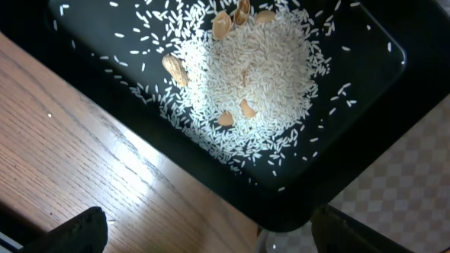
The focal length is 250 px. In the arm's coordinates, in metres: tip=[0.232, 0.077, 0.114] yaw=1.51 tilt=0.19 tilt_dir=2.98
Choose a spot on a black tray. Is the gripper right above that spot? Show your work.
Black tray: pixel (398, 89)
Spot straight below the gripper: (204, 132)
Offset right in the image ≈ 0.156 m
Offset up in the image ≈ 0.040 m
Image right, in the arm's axes = (cos(yaw), sin(yaw)) = (cos(1.51), sin(1.51)) = (0.061, 0.998)
Image up, in the arm's axes = (-sin(yaw), cos(yaw)) = (-0.998, 0.061)
Move = offset right · image right + offset up · image up = 0.156 · (0.061, 0.998) + 0.040 · (-0.998, 0.061) = (-0.030, 0.158) m
Target = tip + move = (0.232, 0.077) + (-0.030, 0.158) = (0.202, 0.235) m
Length of the move = √((-0.030)² + 0.158²) = 0.161 m
Lined up (within 0.02 m)? 0.161 ≥ 0.02, so no
